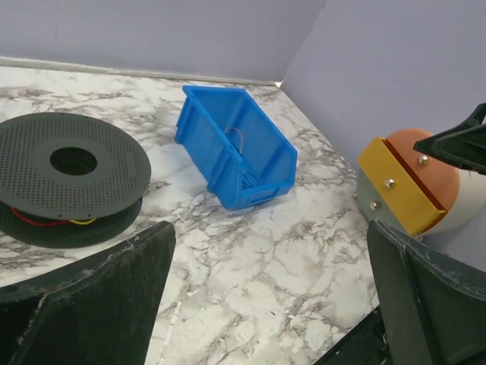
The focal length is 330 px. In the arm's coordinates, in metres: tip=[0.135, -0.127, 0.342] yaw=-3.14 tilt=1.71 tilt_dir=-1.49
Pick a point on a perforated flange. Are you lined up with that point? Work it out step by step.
Perforated flange: pixel (63, 166)
Going straight down, the gripper lands: below the picture
Offset right in the picture ≈ -0.196 m
Offset up in the picture ≈ 0.265 m
Picture right, in the arm's axes = (cos(yaw), sin(yaw)) = (cos(-3.14), sin(-3.14)) = (-1.000, -0.002)
Picture up, in the arm's axes = (-sin(yaw), cos(yaw)) = (0.002, -1.000)
Move = offset right × picture right + offset up × picture up = -0.196 × (-1.000, -0.002) + 0.265 × (0.002, -1.000) = (0.197, -0.265) m
Goal = tip + move = (0.135, -0.127) + (0.197, -0.265) = (0.332, -0.392) m
Length of the move = √(0.197² + (-0.265)²) = 0.330 m
Lined up (within 0.02 m)? 0.330 ≥ 0.02, so no
